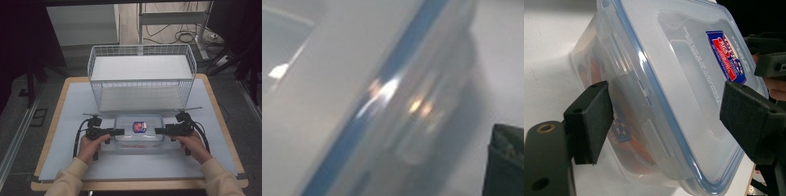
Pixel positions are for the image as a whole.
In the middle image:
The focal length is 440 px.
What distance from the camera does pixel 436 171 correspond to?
0.480ft

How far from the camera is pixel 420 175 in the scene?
147 millimetres

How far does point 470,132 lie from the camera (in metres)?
0.148

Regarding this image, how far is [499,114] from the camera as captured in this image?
148mm

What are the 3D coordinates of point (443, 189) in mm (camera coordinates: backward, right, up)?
(-143, 15, -29)

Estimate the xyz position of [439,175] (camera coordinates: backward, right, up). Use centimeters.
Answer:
(-14.6, 1.4, -2.5)

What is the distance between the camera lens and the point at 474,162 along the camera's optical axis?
14.4 centimetres

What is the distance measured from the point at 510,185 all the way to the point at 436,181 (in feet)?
0.153

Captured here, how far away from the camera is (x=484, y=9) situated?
166mm

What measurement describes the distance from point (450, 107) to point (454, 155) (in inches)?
0.67

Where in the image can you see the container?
[266,87]

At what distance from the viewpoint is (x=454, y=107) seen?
0.154 metres

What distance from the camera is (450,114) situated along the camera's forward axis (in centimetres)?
15.3
